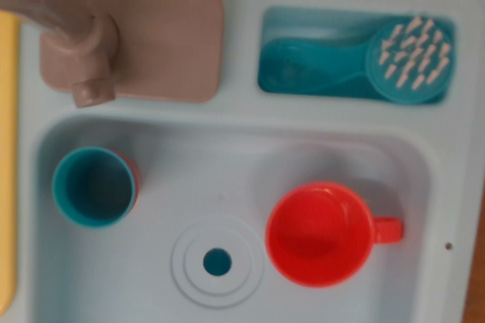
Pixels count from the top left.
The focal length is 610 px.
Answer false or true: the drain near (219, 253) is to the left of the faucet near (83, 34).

False.

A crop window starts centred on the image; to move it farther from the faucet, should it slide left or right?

Right.

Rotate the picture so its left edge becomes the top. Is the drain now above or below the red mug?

Above.

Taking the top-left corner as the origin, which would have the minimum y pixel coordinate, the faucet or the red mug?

The faucet.

